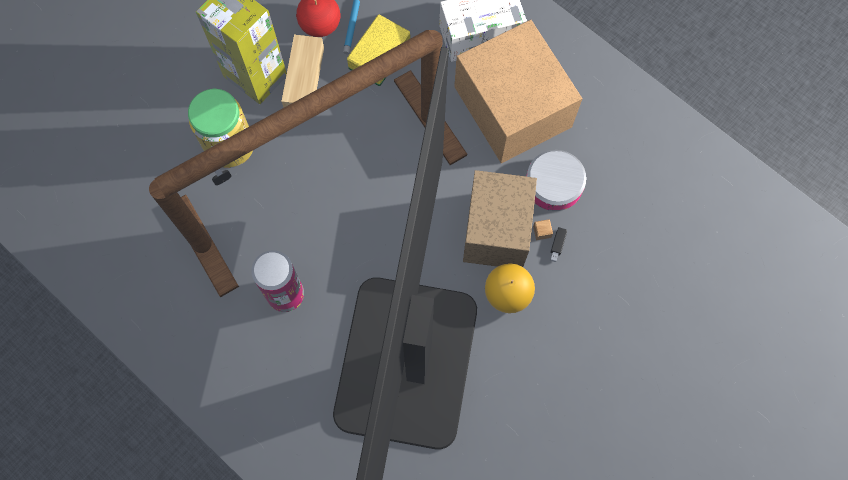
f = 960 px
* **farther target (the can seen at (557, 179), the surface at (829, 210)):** surface at (829, 210)
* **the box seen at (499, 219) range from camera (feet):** 4.2
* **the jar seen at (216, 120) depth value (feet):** 4.3
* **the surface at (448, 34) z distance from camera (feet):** 4.7
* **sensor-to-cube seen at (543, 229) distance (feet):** 4.5
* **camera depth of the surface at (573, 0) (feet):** 8.0
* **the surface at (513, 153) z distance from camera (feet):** 4.6
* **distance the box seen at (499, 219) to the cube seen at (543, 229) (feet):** 0.3
